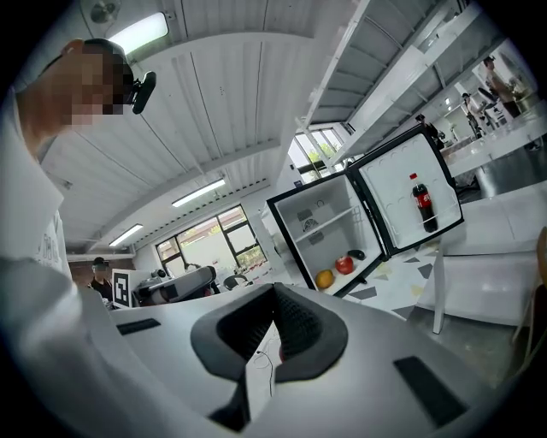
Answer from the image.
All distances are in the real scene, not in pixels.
how far is it the spot at pixel (360, 190) to the spot at pixel (194, 202)
Reply in plain English.
The segment joining the spot at pixel (360, 190) and the spot at pixel (194, 202) has a length of 3.82 m.
Give me the direct distance from the spot at pixel (355, 255) to the spot at pixel (254, 253). Reply in plain English.
The estimated distance from the spot at pixel (254, 253) to the spot at pixel (355, 255) is 3.65 m.
which is deeper the spot at pixel (194, 202) or the spot at pixel (355, 255)
Reply in plain English.
Checking the spot at pixel (194, 202) against the spot at pixel (355, 255), the farther from the camera turns out to be the spot at pixel (194, 202).
Do you think the spot at pixel (237, 233) or the spot at pixel (360, 190) is closer to the camera? Reply in plain English.
Depth-wise, of the spot at pixel (237, 233) and the spot at pixel (360, 190), the nearer is the spot at pixel (360, 190).
What's the z-distance of the spot at pixel (197, 202) from the camera? Reply in plain English.
The z-distance from the camera to the spot at pixel (197, 202) is 3.34 m.
If you measured straight from the spot at pixel (237, 233) to the spot at pixel (197, 202) with a ruler, what would you get? Reply in plain English.
The spot at pixel (197, 202) lies at a distance from the spot at pixel (237, 233) of about 1.53 m.
How far off is the spot at pixel (254, 253) from whoever took this picture? Reply in plain English.
The depth of the spot at pixel (254, 253) is 3.94 m.
Work out how far the spot at pixel (222, 227) is from the camera's viewpoint. Reply in plain English.
The depth of the spot at pixel (222, 227) is 3.94 m.
